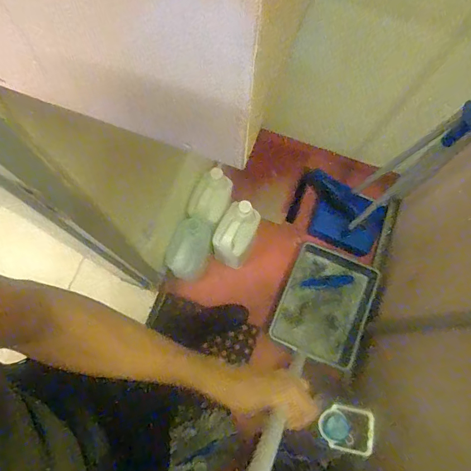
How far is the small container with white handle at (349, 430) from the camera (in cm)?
94.8
